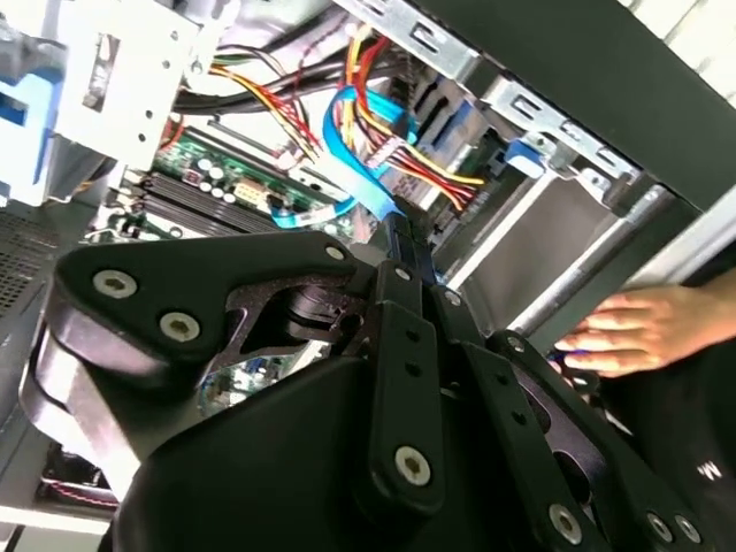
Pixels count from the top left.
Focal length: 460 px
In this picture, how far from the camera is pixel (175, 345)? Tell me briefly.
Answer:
In camera coordinates, pixel (175, 345) has a depth of 6.8 cm.
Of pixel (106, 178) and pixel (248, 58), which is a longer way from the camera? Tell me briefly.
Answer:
From the camera's viewpoint, the farther of pixel (106, 178) and pixel (248, 58) is pixel (106, 178).
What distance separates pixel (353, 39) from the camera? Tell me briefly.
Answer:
Seen from the camera, pixel (353, 39) lies at a depth of 23.3 cm.
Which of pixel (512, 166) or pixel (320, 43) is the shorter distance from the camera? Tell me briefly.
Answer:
Between pixel (320, 43) and pixel (512, 166), the nearer to the camera turns out to be pixel (512, 166).
